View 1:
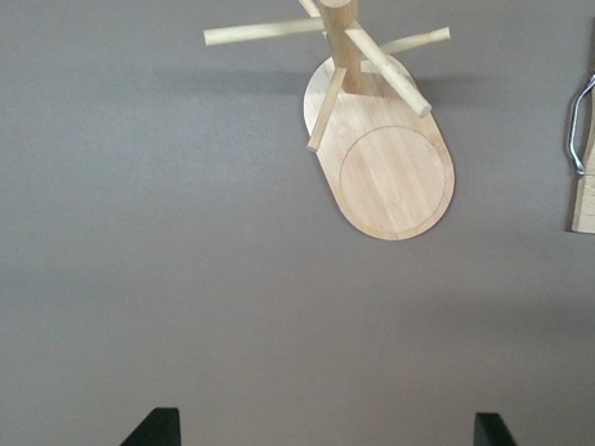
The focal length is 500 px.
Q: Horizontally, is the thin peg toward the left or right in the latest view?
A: right
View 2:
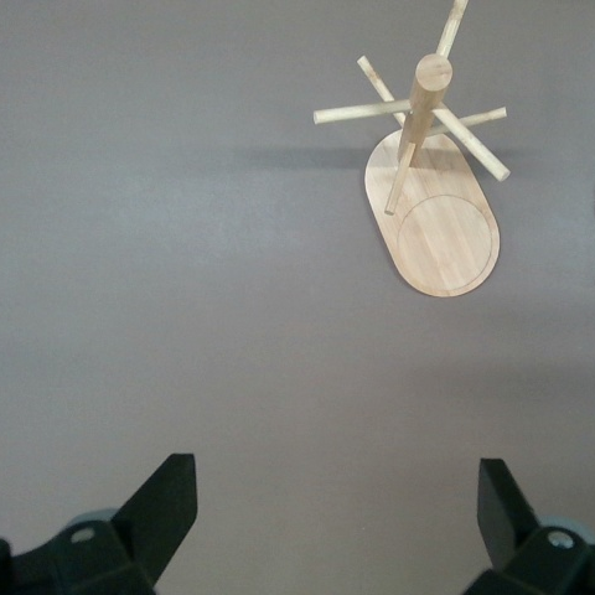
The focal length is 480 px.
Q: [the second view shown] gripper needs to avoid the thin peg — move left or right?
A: left
